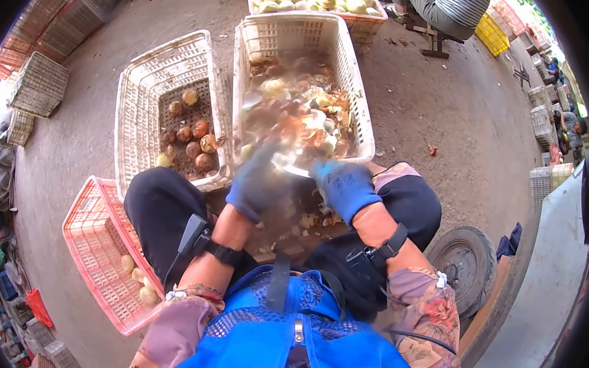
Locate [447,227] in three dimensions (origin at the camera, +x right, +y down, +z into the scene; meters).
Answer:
(0.712, 0.186, 0.755)

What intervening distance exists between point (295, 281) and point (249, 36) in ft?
2.378

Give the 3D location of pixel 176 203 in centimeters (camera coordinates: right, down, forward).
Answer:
(-20.9, 3.2, 32.6)

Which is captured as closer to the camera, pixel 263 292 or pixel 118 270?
pixel 263 292

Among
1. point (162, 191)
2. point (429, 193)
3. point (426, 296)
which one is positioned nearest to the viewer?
point (426, 296)

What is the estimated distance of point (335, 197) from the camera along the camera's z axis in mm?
329

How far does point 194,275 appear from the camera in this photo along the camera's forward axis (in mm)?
289

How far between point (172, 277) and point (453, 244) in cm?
92.5

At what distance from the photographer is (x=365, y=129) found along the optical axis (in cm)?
50.1

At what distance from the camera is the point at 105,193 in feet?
1.466

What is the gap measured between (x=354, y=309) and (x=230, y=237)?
0.277m

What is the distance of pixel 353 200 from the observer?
0.324 m

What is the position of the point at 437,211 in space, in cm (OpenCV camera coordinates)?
(27.4, 4.7, 32.6)

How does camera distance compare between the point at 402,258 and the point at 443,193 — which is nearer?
the point at 402,258

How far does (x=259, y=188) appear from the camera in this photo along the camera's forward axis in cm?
36.3

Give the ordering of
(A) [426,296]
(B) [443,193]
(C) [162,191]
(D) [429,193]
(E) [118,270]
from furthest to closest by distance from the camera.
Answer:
(B) [443,193]
(E) [118,270]
(D) [429,193]
(C) [162,191]
(A) [426,296]

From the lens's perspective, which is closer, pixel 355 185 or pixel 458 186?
pixel 355 185

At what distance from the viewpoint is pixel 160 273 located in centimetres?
30.0

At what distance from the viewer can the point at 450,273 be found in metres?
0.565

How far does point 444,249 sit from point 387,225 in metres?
0.640

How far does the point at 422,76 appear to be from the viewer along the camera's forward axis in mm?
775

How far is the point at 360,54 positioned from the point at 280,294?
92.0 cm

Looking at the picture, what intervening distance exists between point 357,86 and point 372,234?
1.312 ft
